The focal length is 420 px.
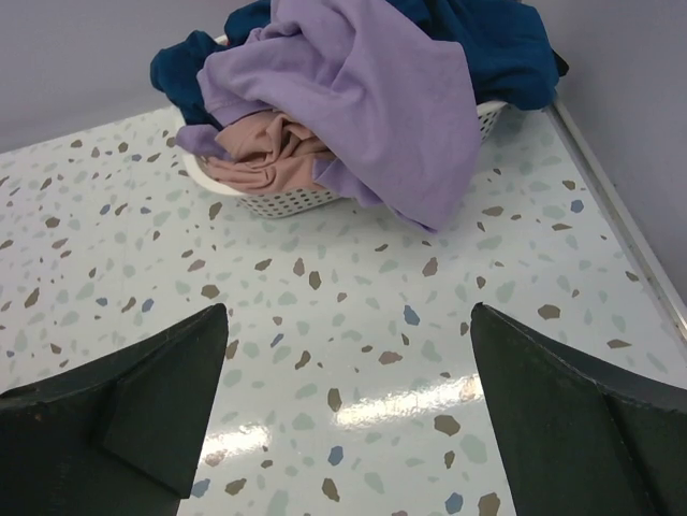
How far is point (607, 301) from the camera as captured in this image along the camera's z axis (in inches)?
14.69

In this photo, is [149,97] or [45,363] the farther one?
[149,97]

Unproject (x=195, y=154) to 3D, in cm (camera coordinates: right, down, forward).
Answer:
(-15.2, -10.8, 41.0)

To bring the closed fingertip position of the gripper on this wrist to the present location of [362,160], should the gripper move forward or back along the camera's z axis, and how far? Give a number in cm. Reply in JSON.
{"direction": "forward", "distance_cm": 17.1}

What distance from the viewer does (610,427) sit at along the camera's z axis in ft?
0.228

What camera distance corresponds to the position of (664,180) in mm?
390

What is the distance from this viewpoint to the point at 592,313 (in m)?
0.371

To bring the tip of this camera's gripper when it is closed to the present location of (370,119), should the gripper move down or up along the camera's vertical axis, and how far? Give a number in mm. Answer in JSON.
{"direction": "up", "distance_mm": 126}

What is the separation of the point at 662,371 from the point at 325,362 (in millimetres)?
283

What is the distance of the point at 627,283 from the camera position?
1.240 ft

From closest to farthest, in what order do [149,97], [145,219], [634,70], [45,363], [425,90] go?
[425,90] < [634,70] < [45,363] < [145,219] < [149,97]

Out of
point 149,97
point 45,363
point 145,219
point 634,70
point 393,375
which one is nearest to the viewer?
point 393,375

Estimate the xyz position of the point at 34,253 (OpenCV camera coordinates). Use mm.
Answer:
(-384, -14, 505)

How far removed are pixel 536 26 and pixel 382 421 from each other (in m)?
0.389

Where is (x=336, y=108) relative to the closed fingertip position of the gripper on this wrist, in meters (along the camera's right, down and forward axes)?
(-0.010, -0.135, 0.166)

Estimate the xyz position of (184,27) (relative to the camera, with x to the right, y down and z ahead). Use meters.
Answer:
(-0.211, -0.297, 0.523)

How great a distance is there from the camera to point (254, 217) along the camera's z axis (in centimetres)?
47.4

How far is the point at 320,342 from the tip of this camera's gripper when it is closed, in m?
0.258

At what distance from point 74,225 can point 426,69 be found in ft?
1.486

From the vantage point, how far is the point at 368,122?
1.034 ft

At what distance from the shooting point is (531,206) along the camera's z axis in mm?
426

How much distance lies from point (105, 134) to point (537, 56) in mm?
545

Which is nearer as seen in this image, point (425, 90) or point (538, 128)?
point (425, 90)

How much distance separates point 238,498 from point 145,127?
1.571 feet

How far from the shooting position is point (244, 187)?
373 mm

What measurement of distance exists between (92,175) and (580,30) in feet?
2.032

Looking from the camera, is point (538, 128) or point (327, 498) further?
point (538, 128)
